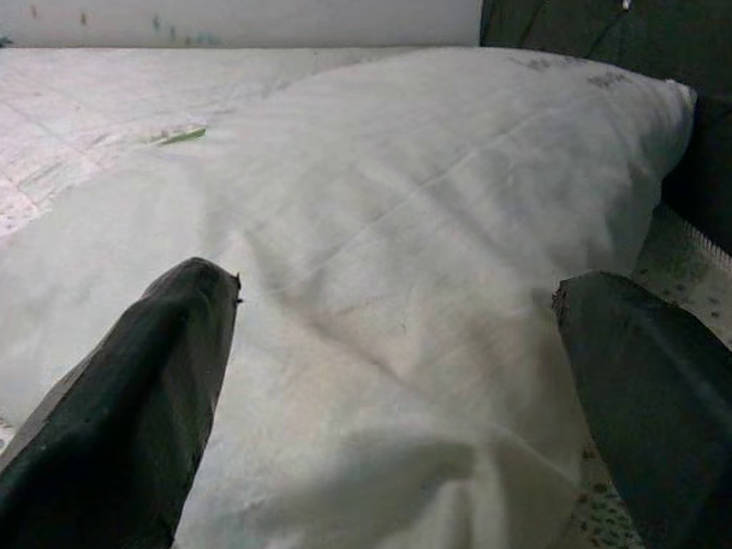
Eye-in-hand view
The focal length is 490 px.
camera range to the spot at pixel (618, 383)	3 in
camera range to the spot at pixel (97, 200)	10 in
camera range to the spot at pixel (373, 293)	7 in
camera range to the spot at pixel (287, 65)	44 in
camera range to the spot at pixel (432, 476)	5 in
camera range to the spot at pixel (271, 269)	8 in
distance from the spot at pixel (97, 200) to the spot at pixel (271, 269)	5 in
